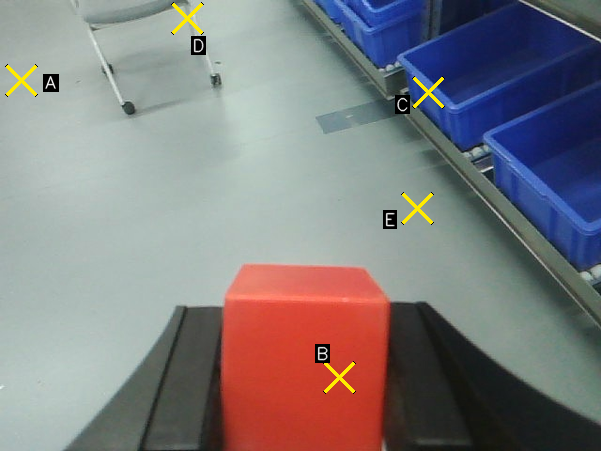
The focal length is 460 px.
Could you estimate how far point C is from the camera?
1.32 m
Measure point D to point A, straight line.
0.97 m
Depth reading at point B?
0.10 m
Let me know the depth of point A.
2.45 m
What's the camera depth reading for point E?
1.49 m
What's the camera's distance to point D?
2.78 m
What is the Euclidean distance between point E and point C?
0.37 m
